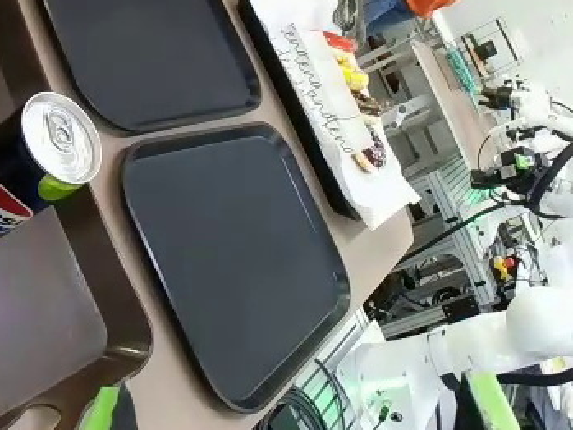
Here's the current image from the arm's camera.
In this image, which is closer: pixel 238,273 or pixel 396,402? pixel 238,273
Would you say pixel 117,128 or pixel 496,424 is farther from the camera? pixel 117,128
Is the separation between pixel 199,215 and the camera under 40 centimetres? Nope.
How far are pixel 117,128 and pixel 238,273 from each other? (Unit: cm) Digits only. 18.4
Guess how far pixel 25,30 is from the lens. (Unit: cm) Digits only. 41.1
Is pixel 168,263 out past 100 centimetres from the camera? Nope.
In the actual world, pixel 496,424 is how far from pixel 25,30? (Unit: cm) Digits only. 42.8
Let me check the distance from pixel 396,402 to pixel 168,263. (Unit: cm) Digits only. 69.6
